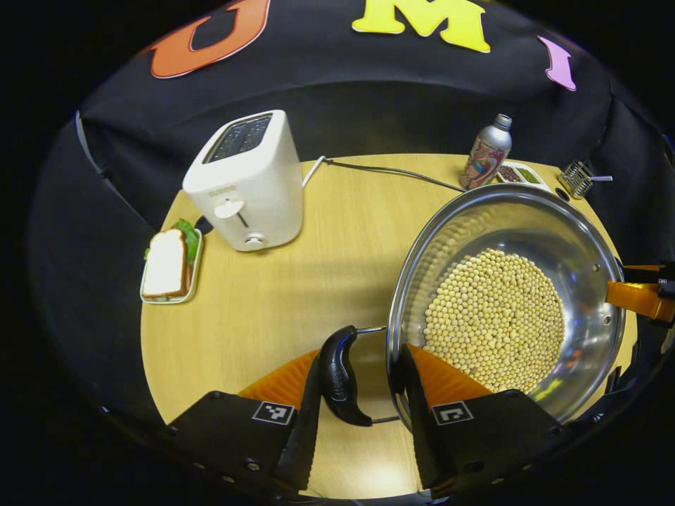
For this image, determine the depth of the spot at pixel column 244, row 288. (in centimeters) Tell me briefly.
Close to 29.7 centimetres.
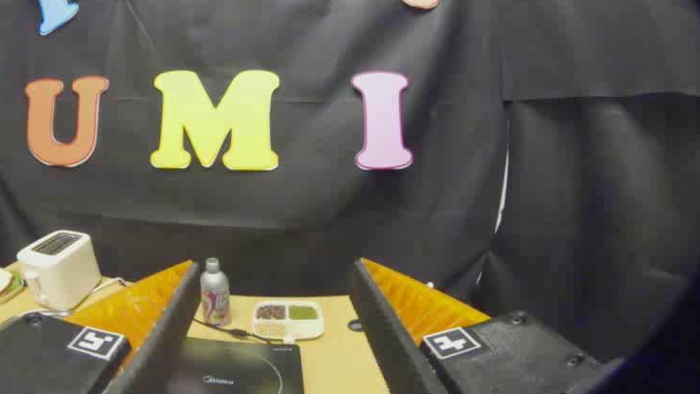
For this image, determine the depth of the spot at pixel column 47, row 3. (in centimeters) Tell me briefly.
Close to 42.6 centimetres.
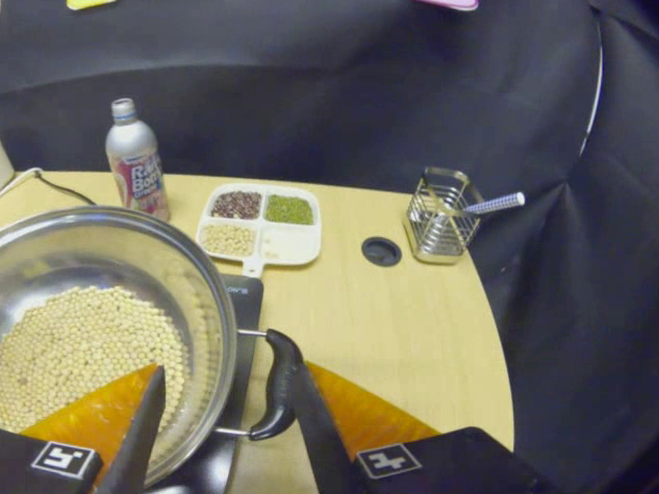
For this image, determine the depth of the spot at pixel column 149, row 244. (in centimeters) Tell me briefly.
Close to 23.0 centimetres.
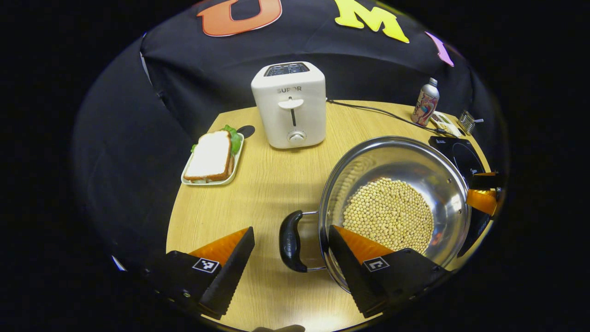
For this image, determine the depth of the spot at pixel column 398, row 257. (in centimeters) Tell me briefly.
Close to 6.2 centimetres.
